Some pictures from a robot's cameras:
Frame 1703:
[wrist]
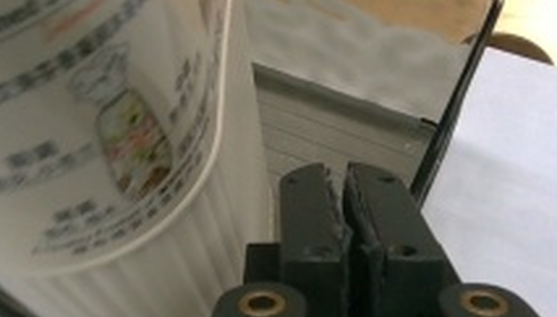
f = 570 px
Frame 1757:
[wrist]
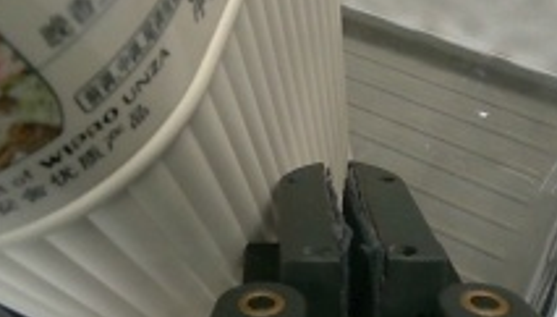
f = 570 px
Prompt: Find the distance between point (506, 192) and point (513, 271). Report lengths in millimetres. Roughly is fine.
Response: 26

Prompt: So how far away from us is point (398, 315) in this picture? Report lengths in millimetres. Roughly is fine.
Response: 77

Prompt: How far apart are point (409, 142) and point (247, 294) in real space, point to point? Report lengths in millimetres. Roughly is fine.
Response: 128

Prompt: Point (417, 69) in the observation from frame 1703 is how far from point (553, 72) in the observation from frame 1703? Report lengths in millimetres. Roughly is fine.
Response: 75

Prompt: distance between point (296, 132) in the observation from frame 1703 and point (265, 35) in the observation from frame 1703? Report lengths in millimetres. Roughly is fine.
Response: 44

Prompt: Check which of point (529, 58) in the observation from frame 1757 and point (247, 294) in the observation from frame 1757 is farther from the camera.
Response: point (529, 58) in the observation from frame 1757

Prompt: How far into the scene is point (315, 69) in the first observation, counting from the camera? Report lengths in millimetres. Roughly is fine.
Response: 249

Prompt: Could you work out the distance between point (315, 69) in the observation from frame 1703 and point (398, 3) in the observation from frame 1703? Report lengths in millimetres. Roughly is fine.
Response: 56

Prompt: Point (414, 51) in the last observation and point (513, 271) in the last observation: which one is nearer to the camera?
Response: point (513, 271) in the last observation

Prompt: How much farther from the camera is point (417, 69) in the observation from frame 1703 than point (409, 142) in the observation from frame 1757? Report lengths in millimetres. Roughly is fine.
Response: 33

